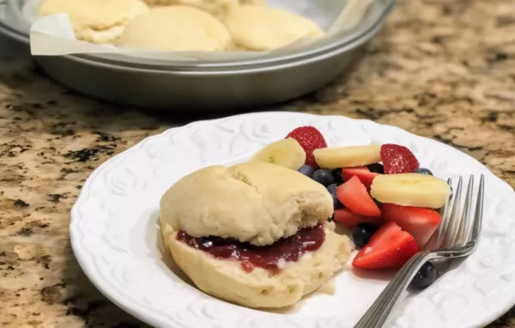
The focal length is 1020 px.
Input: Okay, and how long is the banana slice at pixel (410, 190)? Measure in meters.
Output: 0.042m
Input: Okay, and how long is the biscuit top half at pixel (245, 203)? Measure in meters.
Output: 0.085m
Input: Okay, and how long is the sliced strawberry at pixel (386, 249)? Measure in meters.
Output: 0.034m
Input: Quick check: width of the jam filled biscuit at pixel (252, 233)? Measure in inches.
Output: 3.7in
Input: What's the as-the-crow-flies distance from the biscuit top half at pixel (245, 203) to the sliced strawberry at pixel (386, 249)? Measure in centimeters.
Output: 7.7cm
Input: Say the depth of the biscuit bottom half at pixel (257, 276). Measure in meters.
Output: 0.489m
